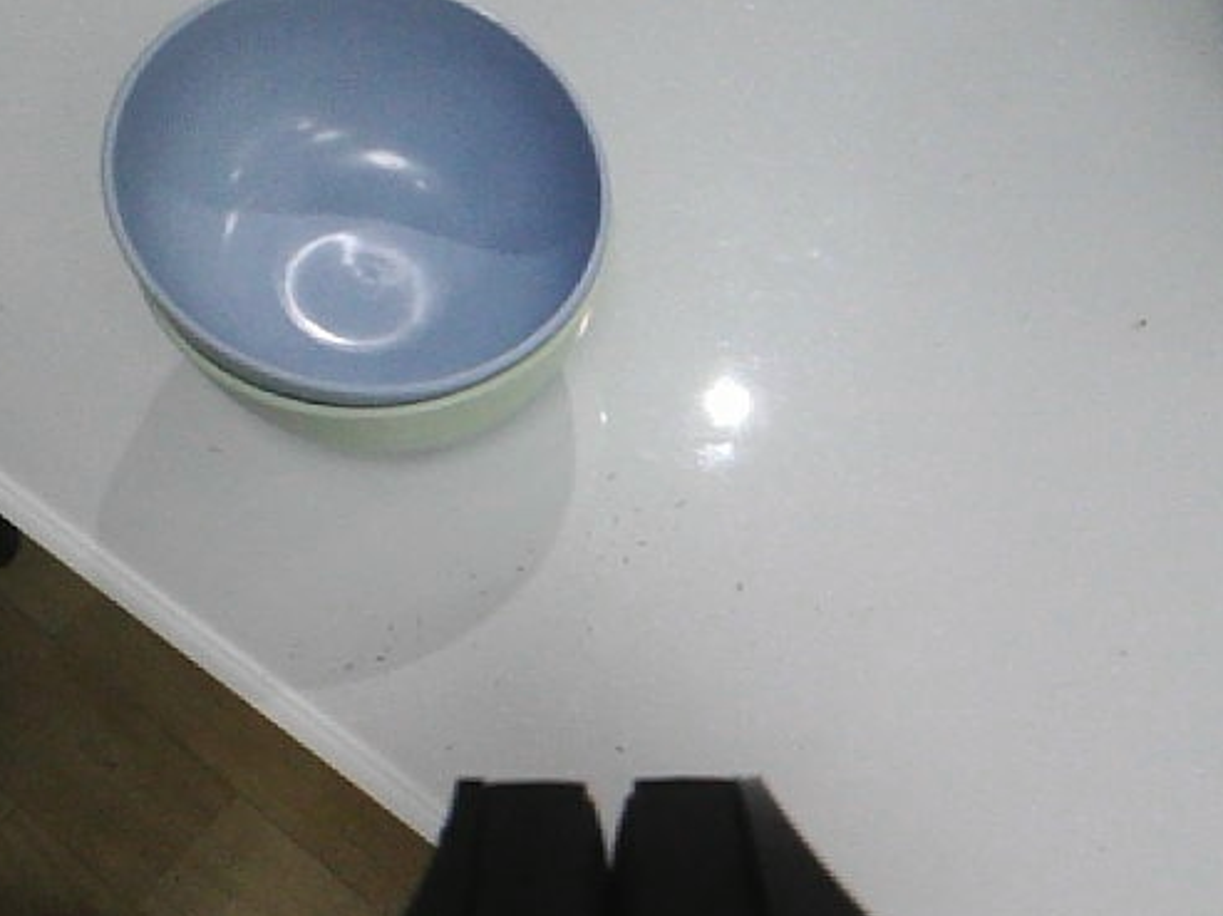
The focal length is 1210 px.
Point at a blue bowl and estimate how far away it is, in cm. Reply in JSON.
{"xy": [355, 184], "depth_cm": 39.0}
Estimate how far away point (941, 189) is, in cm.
41.7
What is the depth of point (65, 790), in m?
1.026
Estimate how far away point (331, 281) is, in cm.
38.8
